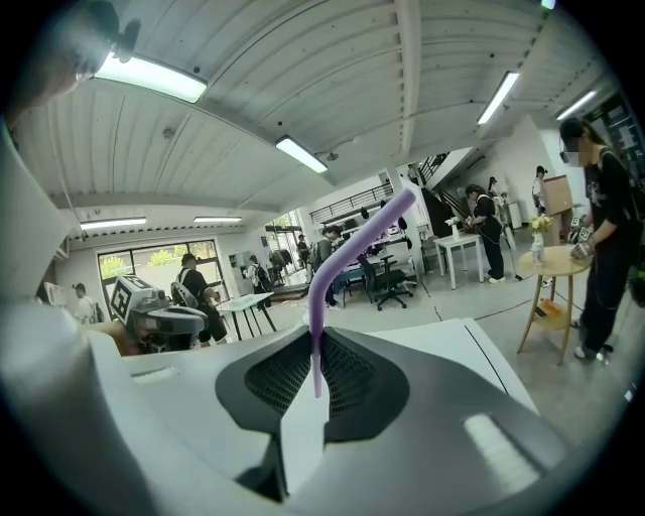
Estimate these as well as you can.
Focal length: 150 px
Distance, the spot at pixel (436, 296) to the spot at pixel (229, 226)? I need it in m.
My estimate is 5.901 m.
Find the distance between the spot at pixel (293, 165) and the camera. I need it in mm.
That's 2677 mm.
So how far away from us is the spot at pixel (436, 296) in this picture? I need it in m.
The camera is 1.954 m from the spot at pixel (436, 296).
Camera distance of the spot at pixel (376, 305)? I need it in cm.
The spot at pixel (376, 305) sits about 241.6 cm away.
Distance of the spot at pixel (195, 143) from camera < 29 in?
Nope.
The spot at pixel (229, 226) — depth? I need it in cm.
Its depth is about 478.5 cm.
